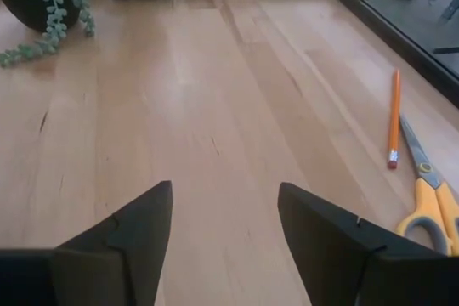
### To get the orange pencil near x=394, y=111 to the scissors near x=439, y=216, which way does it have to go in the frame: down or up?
down

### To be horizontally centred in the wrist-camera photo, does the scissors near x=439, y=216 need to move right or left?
left

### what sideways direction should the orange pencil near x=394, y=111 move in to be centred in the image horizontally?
left

